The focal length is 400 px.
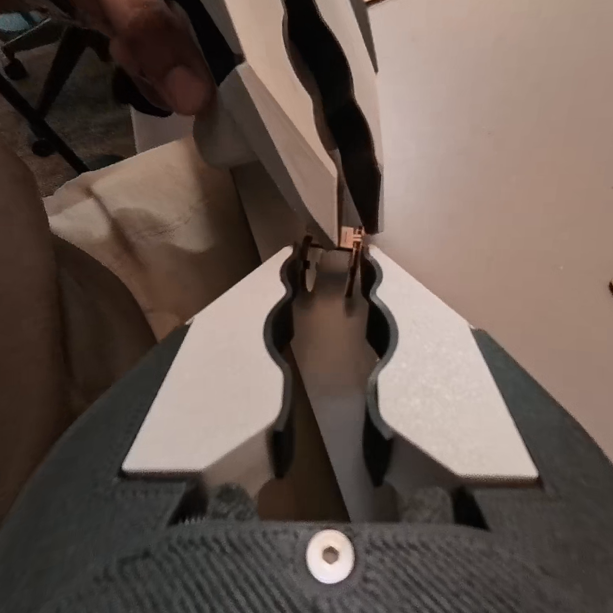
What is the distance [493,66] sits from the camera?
0.658 feet

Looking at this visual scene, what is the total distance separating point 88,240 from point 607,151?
30.6 centimetres

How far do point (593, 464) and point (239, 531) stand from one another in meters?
0.056

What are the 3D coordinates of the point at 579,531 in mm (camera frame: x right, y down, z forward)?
(39, 32, 56)

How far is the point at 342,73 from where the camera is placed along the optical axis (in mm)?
145

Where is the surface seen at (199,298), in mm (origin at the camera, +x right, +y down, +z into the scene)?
(-64, -6, 249)

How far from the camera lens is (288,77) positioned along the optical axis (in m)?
0.123

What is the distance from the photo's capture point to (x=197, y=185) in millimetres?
284

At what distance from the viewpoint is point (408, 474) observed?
0.235 feet

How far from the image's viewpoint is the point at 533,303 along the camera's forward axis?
152 mm

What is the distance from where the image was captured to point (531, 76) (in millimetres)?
195

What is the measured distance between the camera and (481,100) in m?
0.193

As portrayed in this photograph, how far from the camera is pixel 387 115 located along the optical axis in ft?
0.644

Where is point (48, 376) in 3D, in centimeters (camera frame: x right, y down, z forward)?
(-9.2, 2.4, 15.2)

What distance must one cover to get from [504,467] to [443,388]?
0.018 meters
